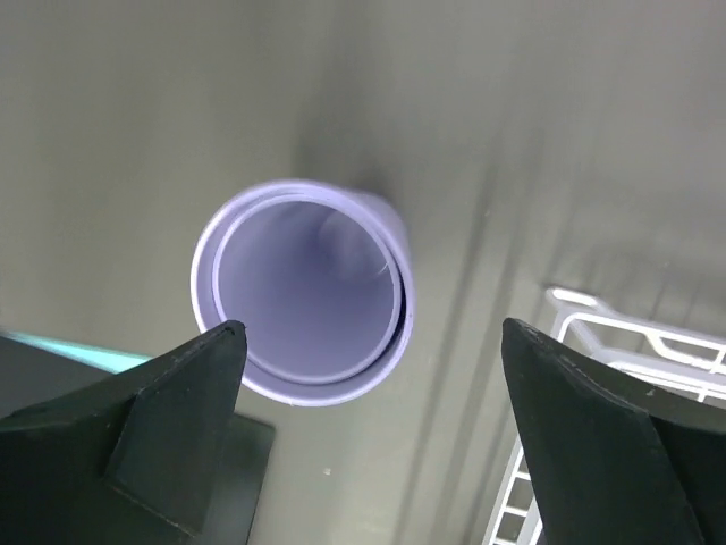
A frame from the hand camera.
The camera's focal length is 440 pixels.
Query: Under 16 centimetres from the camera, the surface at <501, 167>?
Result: no
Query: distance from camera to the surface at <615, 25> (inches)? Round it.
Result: 9 inches
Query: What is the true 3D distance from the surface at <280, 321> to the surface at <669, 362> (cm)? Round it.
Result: 24 centimetres
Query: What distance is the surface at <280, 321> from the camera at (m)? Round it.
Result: 0.20 metres
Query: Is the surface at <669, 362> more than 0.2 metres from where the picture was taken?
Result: yes
